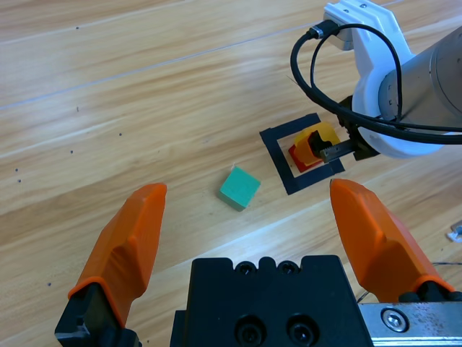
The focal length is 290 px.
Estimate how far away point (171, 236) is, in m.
0.371
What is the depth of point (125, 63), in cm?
42.3
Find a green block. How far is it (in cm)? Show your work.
Position in the image: (240, 188)
Edge pixels: (226, 181), (252, 198)
Span in the image = √((252 - 226)² + (198 - 181)²) = 31 px
Actual span ≈ 3.9 cm
Distance from the camera = focal length · actual span / span in the image = 290 · 3.9 / 31 = 36.5 cm
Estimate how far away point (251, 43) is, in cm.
46.4
